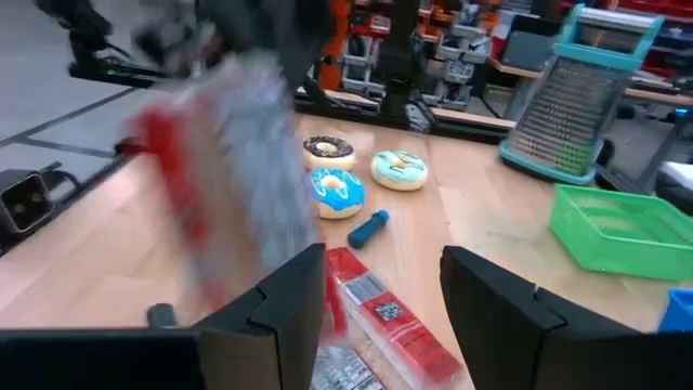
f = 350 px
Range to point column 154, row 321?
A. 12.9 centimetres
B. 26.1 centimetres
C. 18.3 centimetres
B
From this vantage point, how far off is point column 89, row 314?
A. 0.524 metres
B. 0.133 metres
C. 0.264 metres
C
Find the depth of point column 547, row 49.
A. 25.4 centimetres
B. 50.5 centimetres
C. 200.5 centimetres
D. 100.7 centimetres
C
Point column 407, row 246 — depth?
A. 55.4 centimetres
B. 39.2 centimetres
B
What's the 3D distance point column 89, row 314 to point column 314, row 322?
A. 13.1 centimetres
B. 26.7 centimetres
B
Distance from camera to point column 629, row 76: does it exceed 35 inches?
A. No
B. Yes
A
